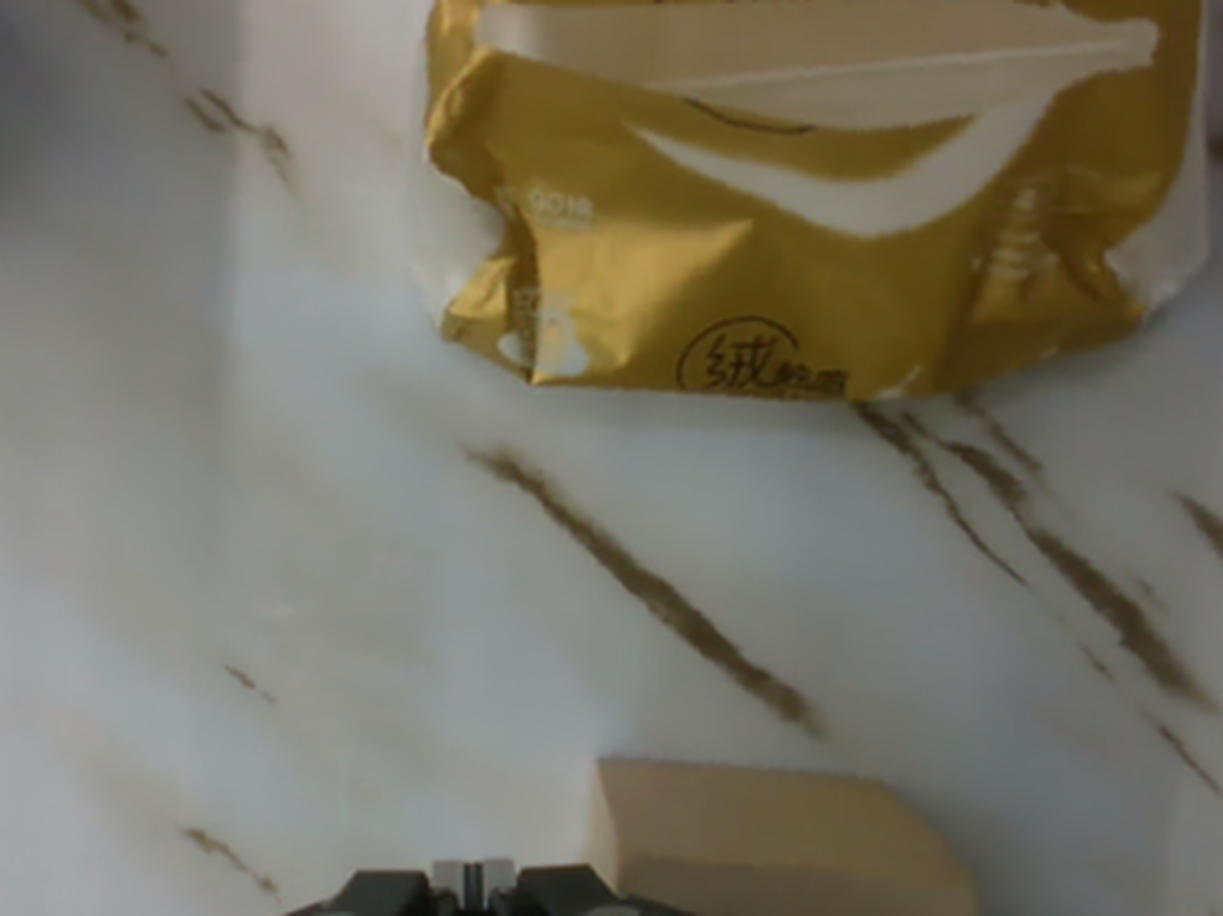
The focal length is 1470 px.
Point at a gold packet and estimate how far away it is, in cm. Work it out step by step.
Location: (812, 119)
Opposite edges: (430, 153), (1201, 153)
Apparent size = 1201 - 430 = 771 px
Actual size ≈ 12.9 cm
Depth = focal length · actual size / apparent size = 1470 · 12.9 / 771 = 24.6 cm
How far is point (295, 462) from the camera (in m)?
0.294
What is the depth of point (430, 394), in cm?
29.3
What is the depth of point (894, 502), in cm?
29.4
